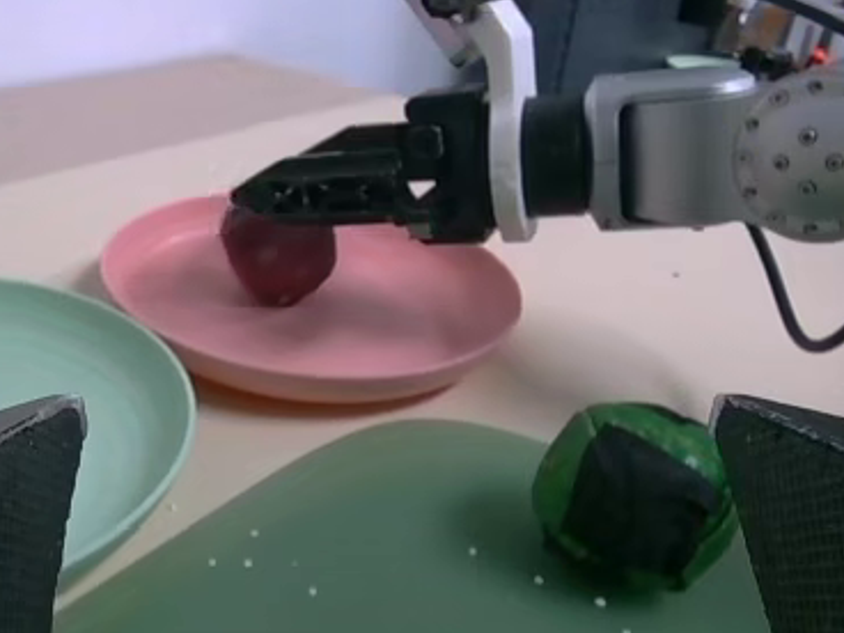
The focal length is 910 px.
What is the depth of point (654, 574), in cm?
26.1
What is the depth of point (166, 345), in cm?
35.1
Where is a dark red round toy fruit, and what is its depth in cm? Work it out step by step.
Location: (280, 262)
Opposite edges: (225, 249), (330, 273)
Size in pixels = sqrt((330 - 225)^2 + (273 - 249)^2) = 108 px
True size: about 4.8 cm
Distance from the camera = focal length * true size / size in pixels = 910 * 4.8 / 108 = 40.4 cm
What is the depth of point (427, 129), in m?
0.341
